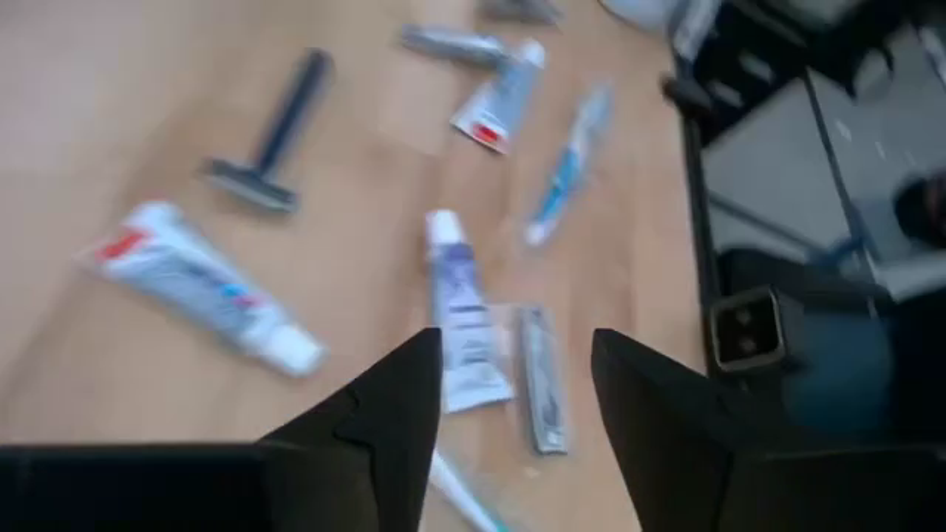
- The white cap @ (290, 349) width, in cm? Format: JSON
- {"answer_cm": 2}
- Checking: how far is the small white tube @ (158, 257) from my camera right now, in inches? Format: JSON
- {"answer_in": 8}
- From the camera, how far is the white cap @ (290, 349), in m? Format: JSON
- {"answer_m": 0.19}
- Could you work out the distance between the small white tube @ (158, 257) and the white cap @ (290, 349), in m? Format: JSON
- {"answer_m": 0.07}
